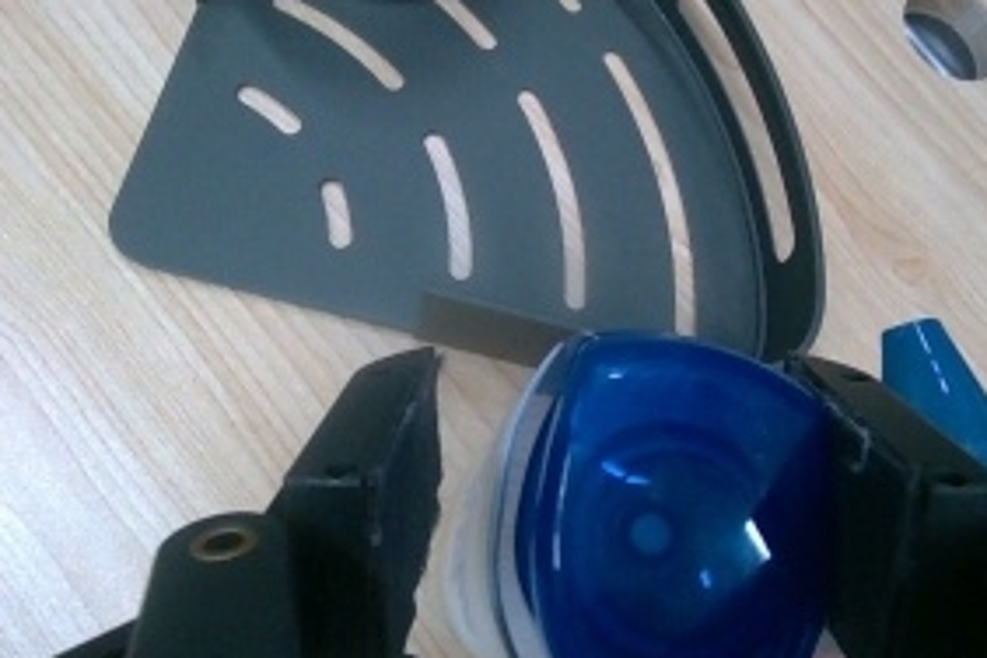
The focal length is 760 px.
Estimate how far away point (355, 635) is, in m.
0.076
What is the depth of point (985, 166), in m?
0.317
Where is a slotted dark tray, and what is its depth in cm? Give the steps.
Location: (218, 222)
Edge pixels: (134, 159), (803, 159)
Apparent size = 803 - 134 = 669 px
Real size ~ 22.0 cm
Depth = focal length * real size / apparent size = 760 * 22.0 / 669 = 25.0 cm
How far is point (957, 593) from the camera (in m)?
0.074
